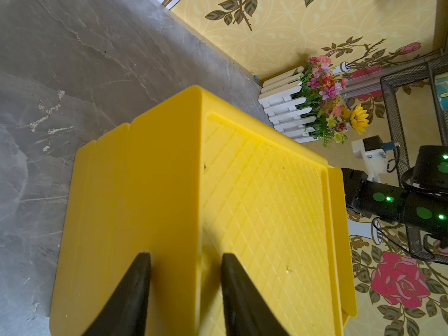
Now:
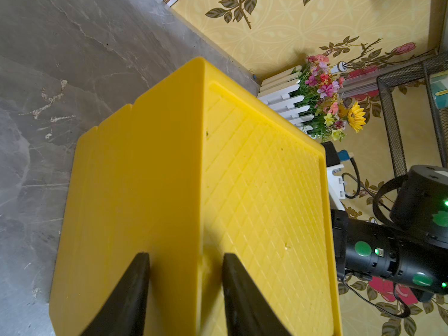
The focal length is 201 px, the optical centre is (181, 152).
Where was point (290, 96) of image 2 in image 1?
[292, 98]
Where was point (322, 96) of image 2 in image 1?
[325, 98]
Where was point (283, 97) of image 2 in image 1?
[285, 99]
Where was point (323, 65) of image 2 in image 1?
[326, 67]
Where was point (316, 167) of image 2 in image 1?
[318, 180]
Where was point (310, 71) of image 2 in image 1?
[313, 73]
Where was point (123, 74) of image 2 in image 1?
[121, 82]
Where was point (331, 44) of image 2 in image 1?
[333, 44]
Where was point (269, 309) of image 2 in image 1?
on the gripper
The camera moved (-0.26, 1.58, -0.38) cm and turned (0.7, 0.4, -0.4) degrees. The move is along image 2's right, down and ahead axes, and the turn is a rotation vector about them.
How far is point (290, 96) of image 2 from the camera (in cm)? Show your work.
In image 1: (292, 98)
Lens distortion: small
Without the rotation = (292, 98) rotated by (-0.7, -0.4, 0.4) degrees = (290, 102)
Disparity in y = 102 - 96 = 6 px, too small to triangulate
Depth by eye: about 56.0 cm
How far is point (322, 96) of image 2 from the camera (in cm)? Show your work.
In image 1: (325, 98)
Lens distortion: small
Without the rotation = (325, 98) rotated by (-0.7, -0.4, 0.4) degrees = (323, 102)
Disparity in y = 102 - 96 = 6 px, too small to triangulate
Depth by eye: about 50.7 cm
